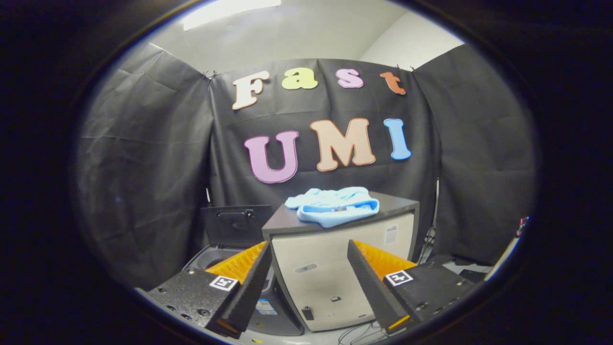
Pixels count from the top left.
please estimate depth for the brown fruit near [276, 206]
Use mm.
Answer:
not visible
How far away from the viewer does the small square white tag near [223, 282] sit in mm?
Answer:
roughly 57 millimetres
